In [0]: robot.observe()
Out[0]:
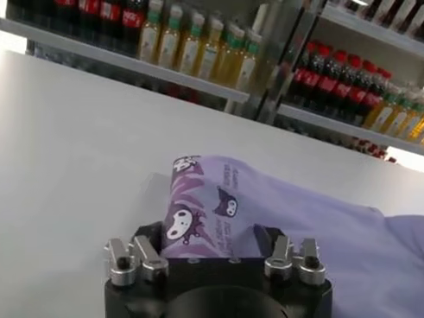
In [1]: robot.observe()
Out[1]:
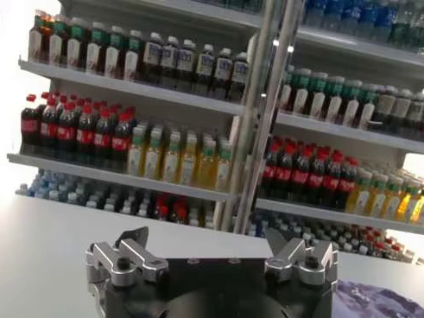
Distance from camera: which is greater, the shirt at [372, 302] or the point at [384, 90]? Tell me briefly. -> the point at [384, 90]
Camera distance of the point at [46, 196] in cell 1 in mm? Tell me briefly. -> Maybe 1148 millimeters.
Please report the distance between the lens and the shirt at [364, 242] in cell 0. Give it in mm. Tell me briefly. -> Approximately 320 millimeters.
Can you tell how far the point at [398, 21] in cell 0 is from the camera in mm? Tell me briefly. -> Roughly 1089 millimeters.
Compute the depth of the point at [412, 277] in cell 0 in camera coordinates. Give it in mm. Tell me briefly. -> It's roughly 295 millimeters from the lens.
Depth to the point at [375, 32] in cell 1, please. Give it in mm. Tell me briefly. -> Roughly 1245 millimeters.
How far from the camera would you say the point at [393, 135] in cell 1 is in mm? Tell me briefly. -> About 1251 millimeters from the camera.
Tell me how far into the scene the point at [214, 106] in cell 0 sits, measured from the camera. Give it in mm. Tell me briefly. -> It's roughly 1335 millimeters from the lens.
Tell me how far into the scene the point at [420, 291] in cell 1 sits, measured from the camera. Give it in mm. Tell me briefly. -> I'd estimate 594 millimeters.
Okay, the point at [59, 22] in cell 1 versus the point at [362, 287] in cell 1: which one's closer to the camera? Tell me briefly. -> The point at [362, 287] in cell 1 is closer.
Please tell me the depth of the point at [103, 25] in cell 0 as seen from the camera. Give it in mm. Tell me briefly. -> Somewhere near 919 millimeters.
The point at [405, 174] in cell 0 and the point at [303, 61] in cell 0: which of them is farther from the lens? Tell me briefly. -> The point at [303, 61] in cell 0 is the farther one.
